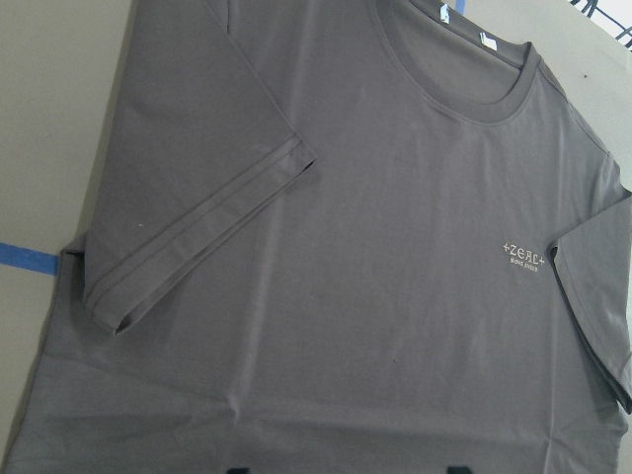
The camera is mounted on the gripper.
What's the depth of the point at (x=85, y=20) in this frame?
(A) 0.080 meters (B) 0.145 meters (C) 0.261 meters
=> C
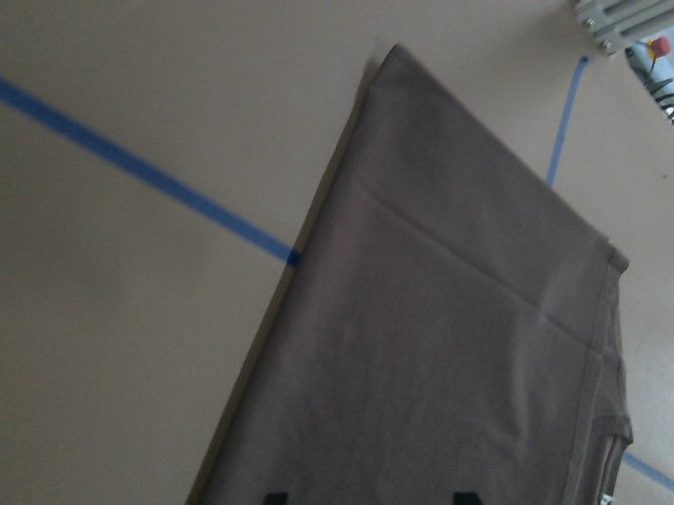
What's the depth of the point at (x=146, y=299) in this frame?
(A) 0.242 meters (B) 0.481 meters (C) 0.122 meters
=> A
